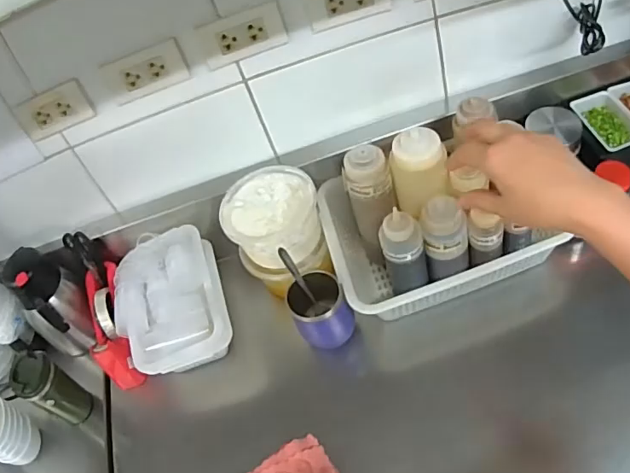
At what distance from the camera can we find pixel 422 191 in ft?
2.260

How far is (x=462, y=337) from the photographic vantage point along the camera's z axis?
2.658ft

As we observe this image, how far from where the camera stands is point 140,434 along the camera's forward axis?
0.752 m

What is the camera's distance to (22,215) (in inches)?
32.65

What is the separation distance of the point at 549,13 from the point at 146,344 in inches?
32.55

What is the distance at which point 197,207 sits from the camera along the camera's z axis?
2.946 feet

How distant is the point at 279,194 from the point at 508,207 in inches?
17.05

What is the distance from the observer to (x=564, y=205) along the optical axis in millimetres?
370

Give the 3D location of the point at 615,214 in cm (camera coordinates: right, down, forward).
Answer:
(22.5, -1.0, 34.9)

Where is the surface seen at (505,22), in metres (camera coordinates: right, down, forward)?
(0.303, -0.336, 0.746)

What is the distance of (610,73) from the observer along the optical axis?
83.6 cm

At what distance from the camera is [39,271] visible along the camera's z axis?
787mm

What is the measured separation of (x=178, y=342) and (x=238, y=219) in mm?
203

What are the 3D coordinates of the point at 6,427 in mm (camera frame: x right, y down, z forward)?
(-490, 320, 693)

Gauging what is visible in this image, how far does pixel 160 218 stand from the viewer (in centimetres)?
90.8
